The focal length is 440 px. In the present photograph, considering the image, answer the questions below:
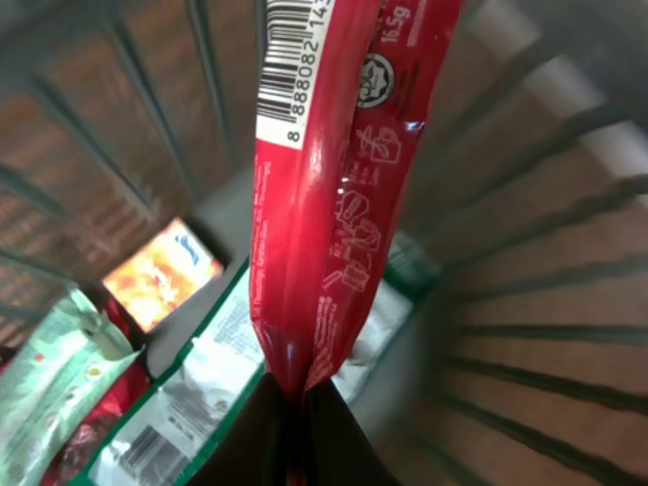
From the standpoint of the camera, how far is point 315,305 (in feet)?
0.252

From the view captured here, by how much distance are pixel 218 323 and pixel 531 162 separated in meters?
0.234

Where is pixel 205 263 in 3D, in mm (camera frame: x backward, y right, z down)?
(-315, -87, 15)

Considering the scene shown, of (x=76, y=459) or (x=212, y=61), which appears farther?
(x=76, y=459)

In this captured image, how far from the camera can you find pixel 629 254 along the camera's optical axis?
0.694ft

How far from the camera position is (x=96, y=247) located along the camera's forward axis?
0.266 meters

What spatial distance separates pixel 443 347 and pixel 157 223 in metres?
0.236

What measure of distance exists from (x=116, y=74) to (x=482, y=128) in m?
0.173

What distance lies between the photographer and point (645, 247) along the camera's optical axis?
8.00 inches

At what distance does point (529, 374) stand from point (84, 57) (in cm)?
27.9

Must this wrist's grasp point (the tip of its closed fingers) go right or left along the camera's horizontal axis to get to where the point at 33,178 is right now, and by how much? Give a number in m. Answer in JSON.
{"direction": "left", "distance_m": 0.119}

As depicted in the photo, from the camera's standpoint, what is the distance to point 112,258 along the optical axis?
294 millimetres

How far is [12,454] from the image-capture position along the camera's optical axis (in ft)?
0.834

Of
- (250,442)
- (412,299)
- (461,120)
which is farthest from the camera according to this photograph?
(412,299)

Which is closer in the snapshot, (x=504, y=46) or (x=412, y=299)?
(x=504, y=46)

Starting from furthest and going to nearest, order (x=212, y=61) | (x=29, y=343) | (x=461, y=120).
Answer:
(x=29, y=343)
(x=461, y=120)
(x=212, y=61)

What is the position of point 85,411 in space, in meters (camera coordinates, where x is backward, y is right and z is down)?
(-0.267, -0.152, 0.108)

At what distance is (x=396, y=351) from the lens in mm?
346

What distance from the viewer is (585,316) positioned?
245mm

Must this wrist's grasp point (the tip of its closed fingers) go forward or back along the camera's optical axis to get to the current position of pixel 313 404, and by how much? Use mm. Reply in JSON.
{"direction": "back", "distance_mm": 18}

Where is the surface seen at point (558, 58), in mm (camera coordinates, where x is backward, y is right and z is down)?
(-173, 89, -70)

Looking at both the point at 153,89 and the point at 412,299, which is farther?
the point at 412,299

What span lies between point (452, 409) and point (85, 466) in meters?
0.239

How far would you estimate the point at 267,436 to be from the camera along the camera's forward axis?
66 millimetres

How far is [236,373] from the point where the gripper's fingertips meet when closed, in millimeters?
239

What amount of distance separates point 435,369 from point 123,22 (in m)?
0.305

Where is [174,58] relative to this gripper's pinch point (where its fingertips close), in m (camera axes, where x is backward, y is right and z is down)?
(-0.094, -0.058, -0.116)
